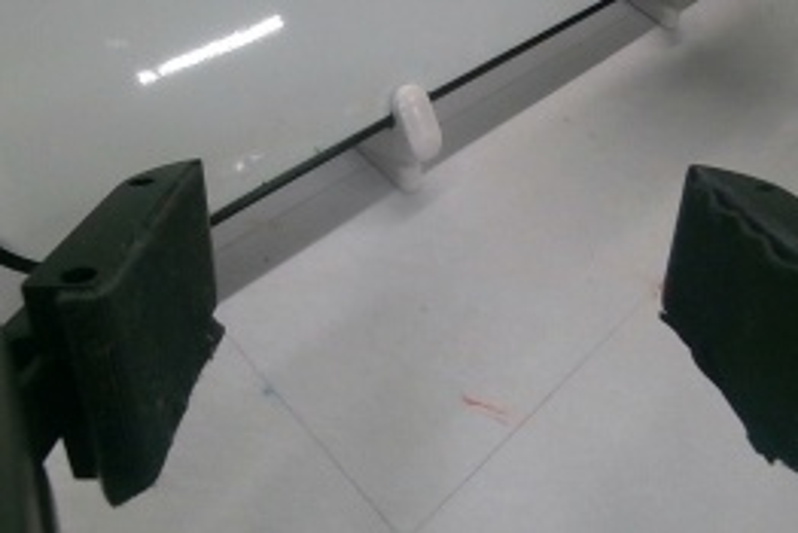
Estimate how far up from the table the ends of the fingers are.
To bring its tips level with the table, the hand must descend 7.8 cm.
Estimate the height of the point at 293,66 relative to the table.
Relative to the table, the height of the point at 293,66 is 4.6 cm.
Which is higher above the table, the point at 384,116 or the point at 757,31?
The one that's higher is the point at 384,116.
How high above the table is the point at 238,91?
Relative to the table, the height of the point at 238,91 is 4.6 cm.
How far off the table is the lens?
The lens's height over the table is 16.3 cm.
